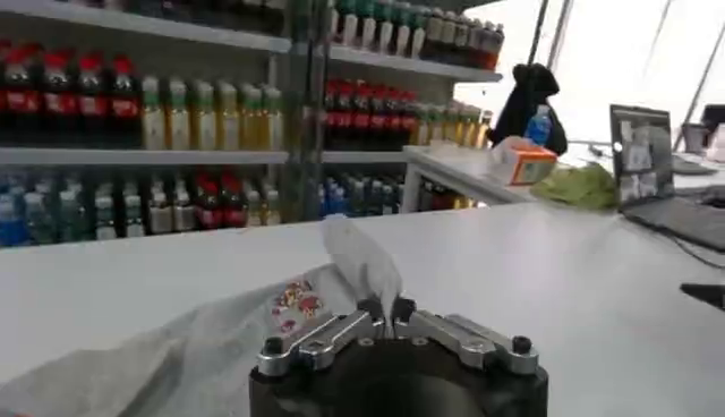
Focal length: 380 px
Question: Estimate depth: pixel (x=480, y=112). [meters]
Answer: I'd say 1.710 m.

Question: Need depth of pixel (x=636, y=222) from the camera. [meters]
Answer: Depth: 0.811 m.

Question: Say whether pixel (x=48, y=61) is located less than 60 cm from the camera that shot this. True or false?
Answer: false

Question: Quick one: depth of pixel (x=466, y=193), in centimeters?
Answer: It's about 111.8 cm away.

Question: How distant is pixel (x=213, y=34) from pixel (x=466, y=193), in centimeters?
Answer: Looks like 86.7 cm.

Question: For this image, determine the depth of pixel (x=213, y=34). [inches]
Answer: The depth is 42.0 in.

